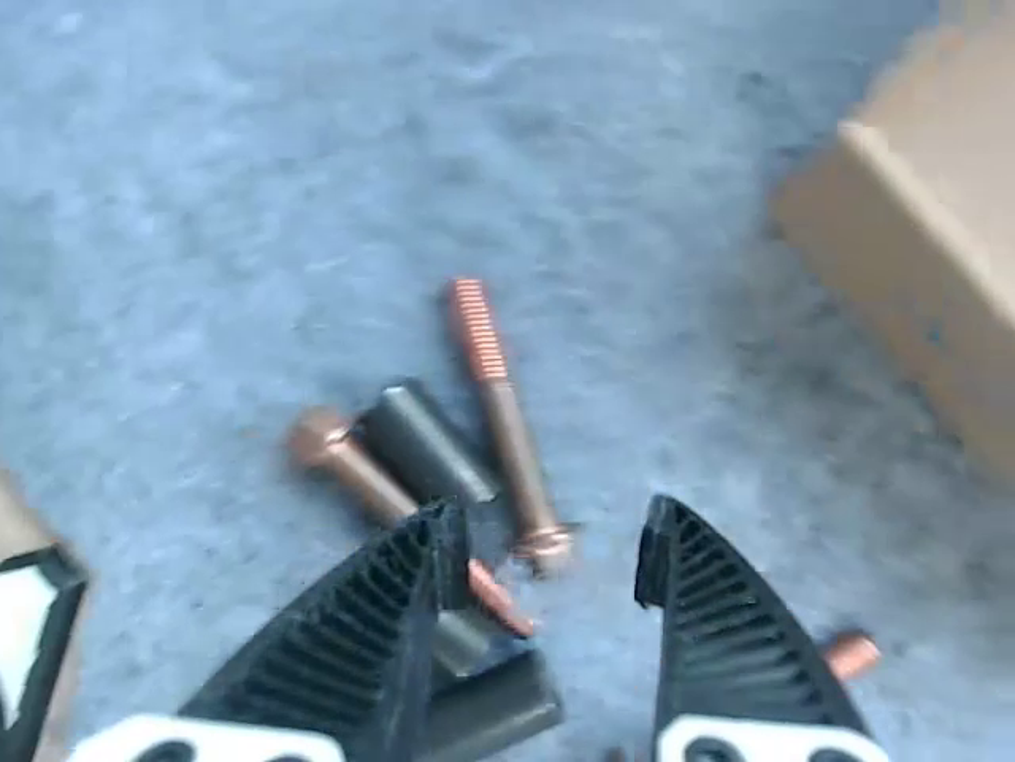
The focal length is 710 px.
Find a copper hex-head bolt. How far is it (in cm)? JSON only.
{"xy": [544, 538], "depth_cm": 17.1}
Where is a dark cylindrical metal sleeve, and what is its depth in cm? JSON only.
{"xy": [505, 705], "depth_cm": 16.3}
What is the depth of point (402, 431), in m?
0.165
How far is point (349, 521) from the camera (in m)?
0.177
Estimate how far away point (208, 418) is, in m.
0.178
